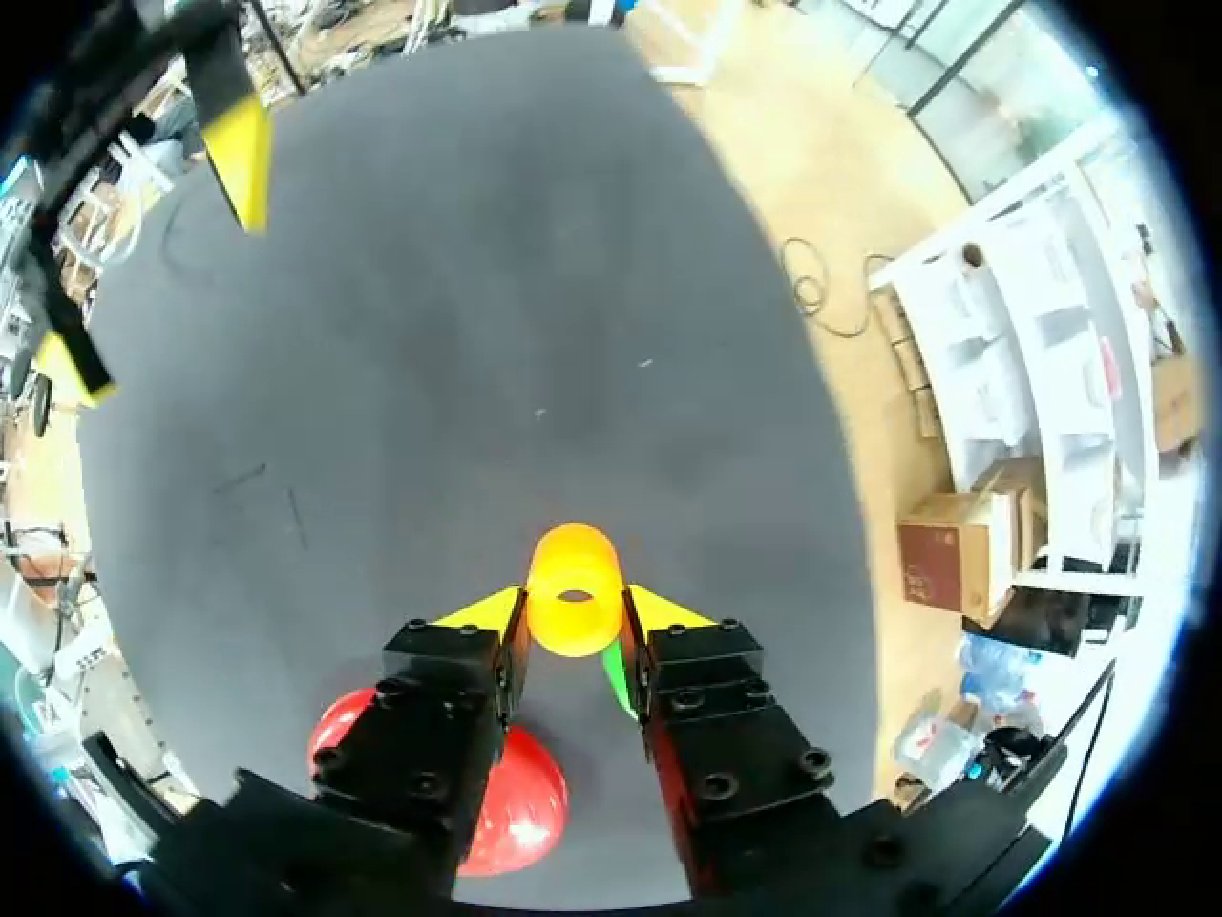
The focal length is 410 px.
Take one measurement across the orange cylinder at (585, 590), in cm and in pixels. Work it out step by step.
Physical size ≈ 2.7 cm
Edges: (527, 590), (623, 590)
Apparent size = 623 - 527 = 96 px
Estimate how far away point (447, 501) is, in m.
0.202
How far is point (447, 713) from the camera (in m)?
0.061
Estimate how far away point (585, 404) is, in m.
0.211
